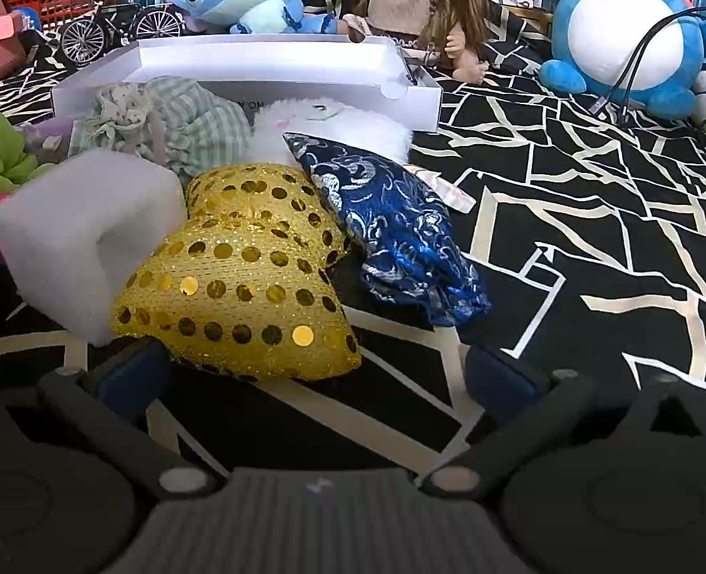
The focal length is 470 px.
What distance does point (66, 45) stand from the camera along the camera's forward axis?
19.51 inches

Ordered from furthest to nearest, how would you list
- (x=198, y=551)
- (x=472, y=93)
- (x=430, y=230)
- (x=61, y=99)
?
1. (x=472, y=93)
2. (x=61, y=99)
3. (x=430, y=230)
4. (x=198, y=551)

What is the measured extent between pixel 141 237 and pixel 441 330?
11.4 cm

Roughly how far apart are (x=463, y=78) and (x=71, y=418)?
0.520m

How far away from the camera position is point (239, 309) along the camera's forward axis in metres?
0.135

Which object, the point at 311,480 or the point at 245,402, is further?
the point at 245,402

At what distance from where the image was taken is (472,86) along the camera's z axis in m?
0.470

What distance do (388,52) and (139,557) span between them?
0.522m

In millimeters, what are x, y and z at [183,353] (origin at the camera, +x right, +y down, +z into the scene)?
(-52, 22, 139)

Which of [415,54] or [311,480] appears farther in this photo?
[415,54]

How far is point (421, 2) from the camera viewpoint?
487mm

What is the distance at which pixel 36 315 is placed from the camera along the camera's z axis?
0.159m

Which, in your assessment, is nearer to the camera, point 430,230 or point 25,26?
point 430,230

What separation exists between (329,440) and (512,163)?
24.5cm

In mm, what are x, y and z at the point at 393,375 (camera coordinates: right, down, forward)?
(14, 30, 158)

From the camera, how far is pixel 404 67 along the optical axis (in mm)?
422

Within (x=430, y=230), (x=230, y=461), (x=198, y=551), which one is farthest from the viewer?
(x=430, y=230)

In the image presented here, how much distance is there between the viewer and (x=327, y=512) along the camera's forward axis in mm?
57

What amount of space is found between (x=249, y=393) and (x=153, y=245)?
6.0 cm

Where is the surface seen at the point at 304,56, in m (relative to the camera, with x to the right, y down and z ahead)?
(-0.053, -0.259, 0.480)

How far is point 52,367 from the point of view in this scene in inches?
5.59

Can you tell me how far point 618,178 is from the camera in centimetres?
30.4

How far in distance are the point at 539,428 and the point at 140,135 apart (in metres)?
0.201
